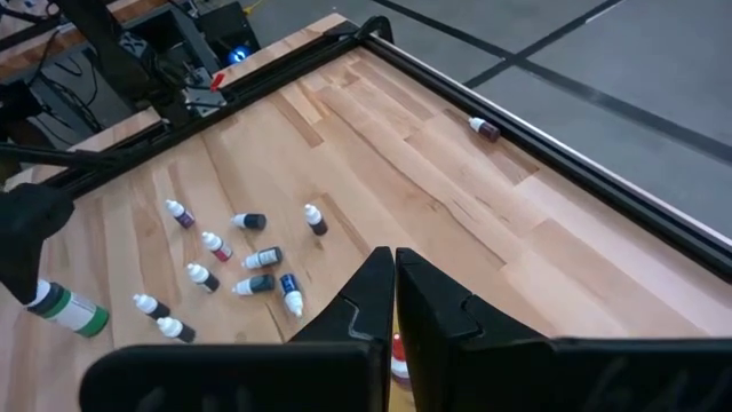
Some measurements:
The image puts the point at column 717, row 192 at a depth of 1.27 m.
The point at column 381, row 28 sits 0.71 m from the camera.
The point at column 323, row 169 is at a depth of 0.53 m.
The estimated depth of the point at column 229, row 47 from the camera is 1.90 m.
The camera is separated from the point at column 577, row 34 by 2.01 m.
The camera sees the point at column 530, row 36 at a depth of 2.10 m.
The actual distance between the point at column 530, row 36 and the point at column 577, row 34 is close to 0.24 m.
